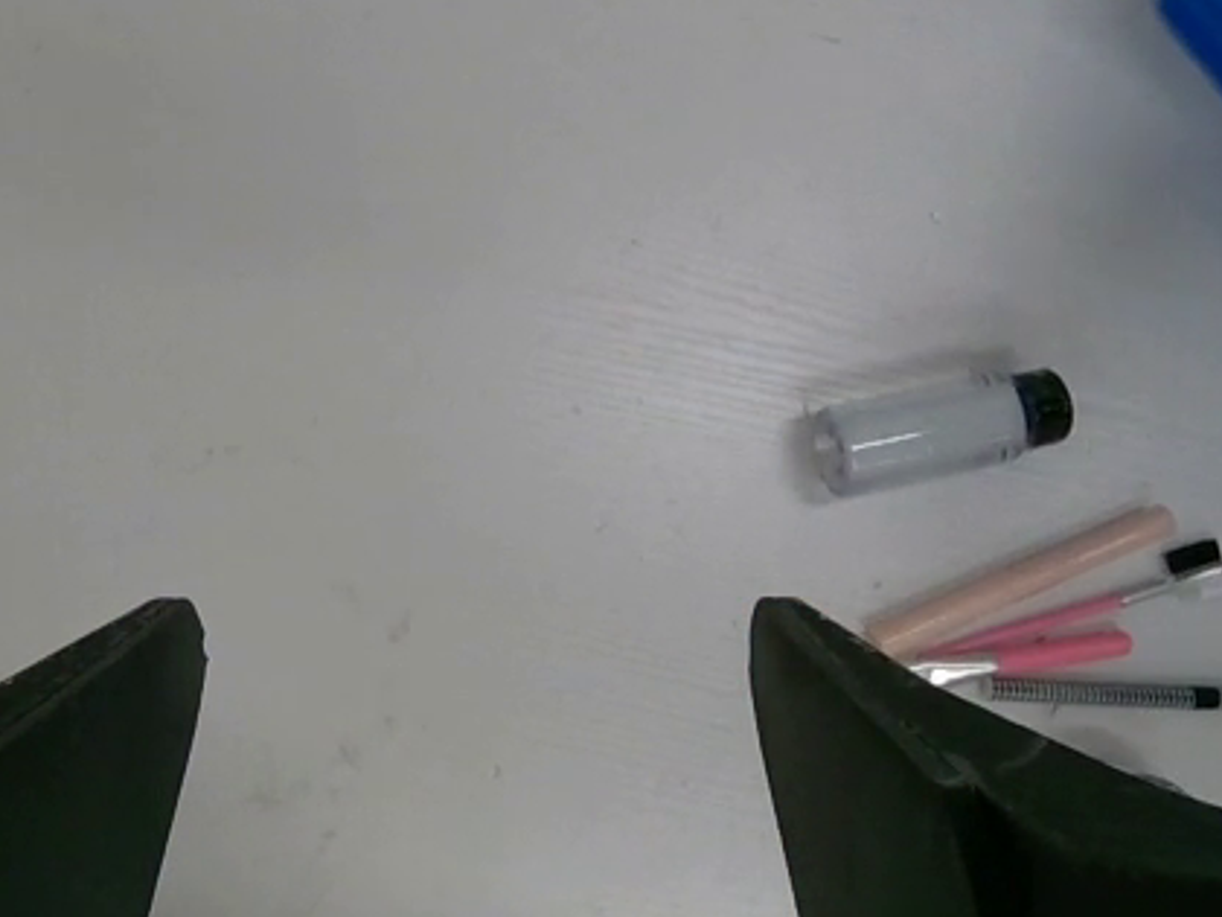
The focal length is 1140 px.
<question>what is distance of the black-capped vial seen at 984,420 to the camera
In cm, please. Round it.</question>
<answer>about 42 cm</answer>
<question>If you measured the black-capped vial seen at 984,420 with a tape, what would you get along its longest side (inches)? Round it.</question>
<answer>about 4 in</answer>
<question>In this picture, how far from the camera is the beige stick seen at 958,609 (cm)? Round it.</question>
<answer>about 44 cm</answer>
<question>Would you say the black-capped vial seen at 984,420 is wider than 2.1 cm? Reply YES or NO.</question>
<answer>YES</answer>
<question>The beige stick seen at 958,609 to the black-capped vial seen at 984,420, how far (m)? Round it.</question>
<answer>about 0.07 m</answer>
